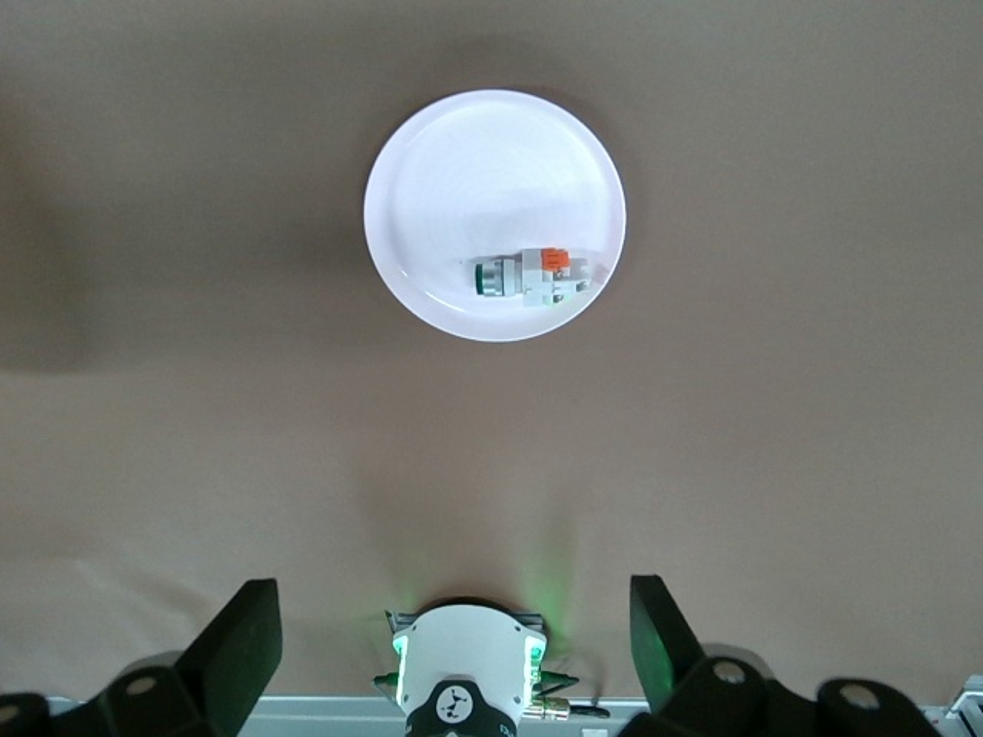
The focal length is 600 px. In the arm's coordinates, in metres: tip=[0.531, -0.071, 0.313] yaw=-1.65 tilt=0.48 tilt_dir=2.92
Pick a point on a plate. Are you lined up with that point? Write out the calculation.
Plate: at (493, 172)
Spot straight below the gripper: (506, 207)
Gap right in the image ~ -0.009 m
Gap up in the image ~ 0.024 m
Image right, in the arm's axes = (cos(yaw), sin(yaw)) = (cos(-1.65), sin(-1.65)) = (-0.079, -0.997)
Image up, in the arm's axes = (-sin(yaw), cos(yaw)) = (0.997, -0.079)
Move = gap right * image right + gap up * image up = -0.009 * (-0.079, -0.997) + 0.024 * (0.997, -0.079) = (0.025, 0.007) m
New position = tip + move = (0.531, -0.071) + (0.025, 0.007) = (0.556, -0.064) m
Distance to move = sqrt(0.025**2 + 0.007**2) = 0.026 m
Lined up (within 0.02 m)? 0.026 >= 0.02, so no
